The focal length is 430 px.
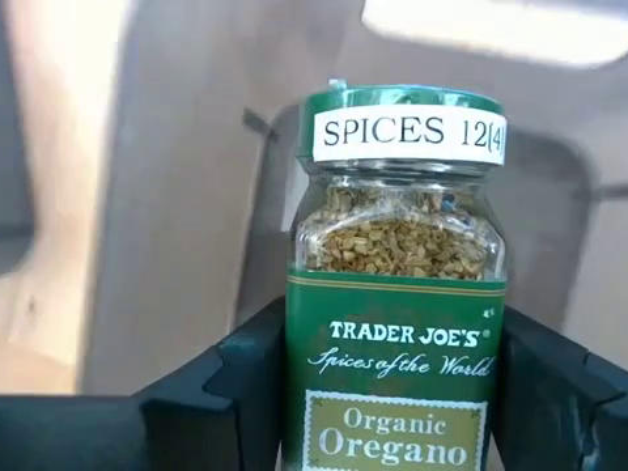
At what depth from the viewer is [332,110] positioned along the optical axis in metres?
0.077

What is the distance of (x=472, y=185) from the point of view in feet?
0.255

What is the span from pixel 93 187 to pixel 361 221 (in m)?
0.134

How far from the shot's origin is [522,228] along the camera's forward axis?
0.154 meters

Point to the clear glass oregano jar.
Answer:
(395, 314)

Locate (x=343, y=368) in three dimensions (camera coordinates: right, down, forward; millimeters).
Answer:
(5, 23, 74)

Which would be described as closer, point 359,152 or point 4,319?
point 359,152

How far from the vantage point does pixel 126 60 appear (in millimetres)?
162

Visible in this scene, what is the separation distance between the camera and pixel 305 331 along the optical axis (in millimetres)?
77

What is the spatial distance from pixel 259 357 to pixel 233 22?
0.132 meters

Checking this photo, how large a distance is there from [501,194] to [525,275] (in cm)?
3.2

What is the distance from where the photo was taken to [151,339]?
0.566 ft

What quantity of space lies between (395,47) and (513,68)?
4.3 centimetres

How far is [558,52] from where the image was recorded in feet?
0.480

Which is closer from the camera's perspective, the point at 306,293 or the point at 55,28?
the point at 306,293

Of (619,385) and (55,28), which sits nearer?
(619,385)

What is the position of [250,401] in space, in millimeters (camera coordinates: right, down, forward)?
(-10, 26, 65)

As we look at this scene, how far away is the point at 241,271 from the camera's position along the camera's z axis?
0.166 m
